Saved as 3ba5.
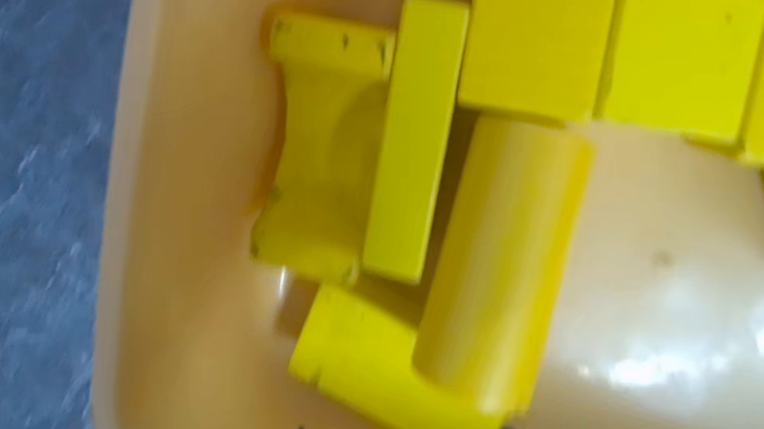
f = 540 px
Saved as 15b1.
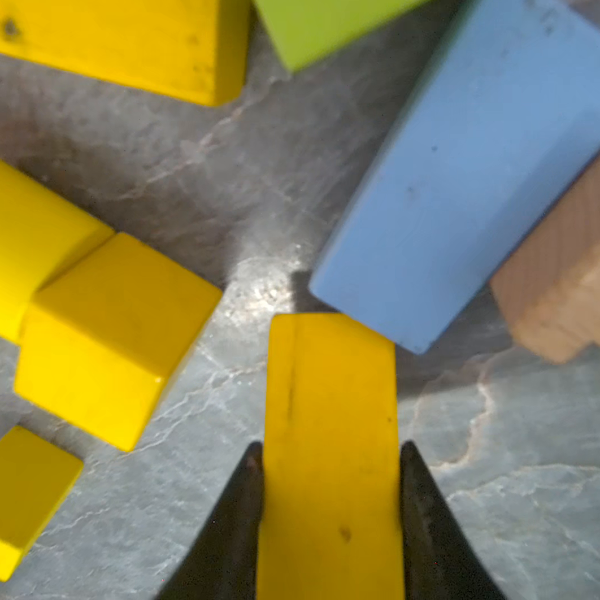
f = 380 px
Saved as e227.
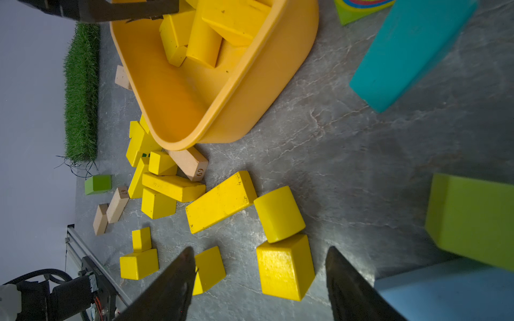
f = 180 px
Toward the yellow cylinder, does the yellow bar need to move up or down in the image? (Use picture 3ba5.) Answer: Down
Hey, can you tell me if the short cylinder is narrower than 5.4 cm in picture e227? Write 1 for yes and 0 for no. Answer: 1
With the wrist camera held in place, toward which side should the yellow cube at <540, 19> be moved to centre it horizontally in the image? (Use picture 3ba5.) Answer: Left
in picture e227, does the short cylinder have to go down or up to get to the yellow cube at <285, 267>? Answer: Down
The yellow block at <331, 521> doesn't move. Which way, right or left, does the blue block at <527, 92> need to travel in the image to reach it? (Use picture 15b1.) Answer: Left
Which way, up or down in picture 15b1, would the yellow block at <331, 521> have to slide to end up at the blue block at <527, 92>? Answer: Up
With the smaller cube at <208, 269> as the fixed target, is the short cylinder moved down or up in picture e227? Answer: Down
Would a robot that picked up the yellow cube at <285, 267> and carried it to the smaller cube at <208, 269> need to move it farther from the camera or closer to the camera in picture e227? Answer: Farther
